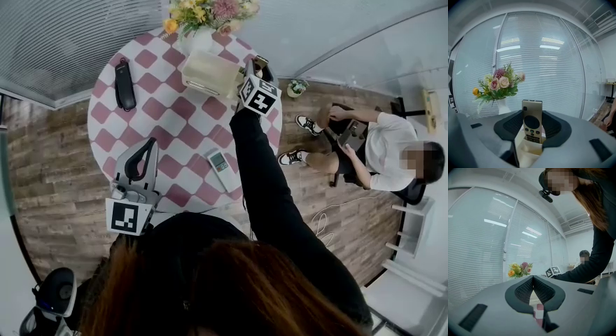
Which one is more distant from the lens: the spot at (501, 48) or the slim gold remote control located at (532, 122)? The spot at (501, 48).
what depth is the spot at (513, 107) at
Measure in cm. 40.9 cm.
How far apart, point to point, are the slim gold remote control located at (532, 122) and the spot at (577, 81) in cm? 68.9 cm.
